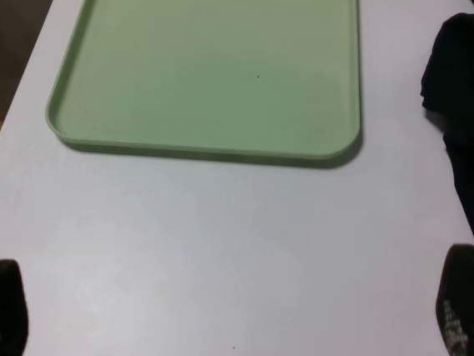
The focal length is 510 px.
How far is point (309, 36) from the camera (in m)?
0.459
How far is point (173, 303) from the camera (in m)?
0.345
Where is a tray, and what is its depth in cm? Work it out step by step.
Position in the image: (207, 56)
Endpoints: (62, 65), (358, 65)
Size in pixels = 358 − 62 = 296 px
Physical size ≈ 25.5 cm
Distance from the camera = focal length × physical size / size in pixels = 510 × 25.5 / 296 = 43.9 cm
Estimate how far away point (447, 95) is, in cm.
38.1
